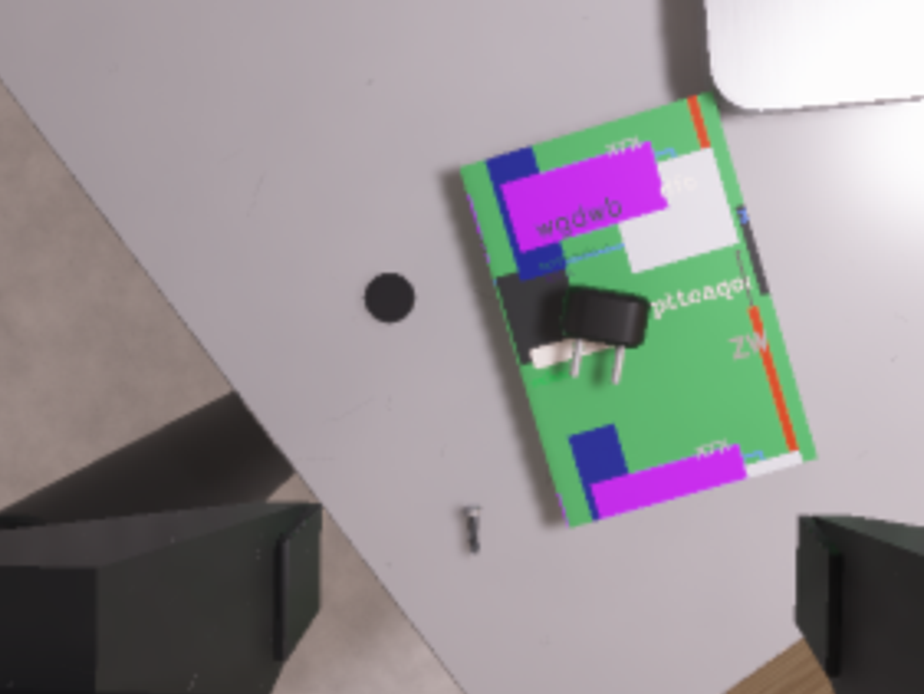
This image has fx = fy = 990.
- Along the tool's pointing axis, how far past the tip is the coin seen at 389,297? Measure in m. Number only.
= 0.332
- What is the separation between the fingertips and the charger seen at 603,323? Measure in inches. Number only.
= 11.4
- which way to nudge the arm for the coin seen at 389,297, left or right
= left
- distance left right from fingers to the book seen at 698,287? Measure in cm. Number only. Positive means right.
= +6.4
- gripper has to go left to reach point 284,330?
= yes
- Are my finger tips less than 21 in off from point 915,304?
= yes
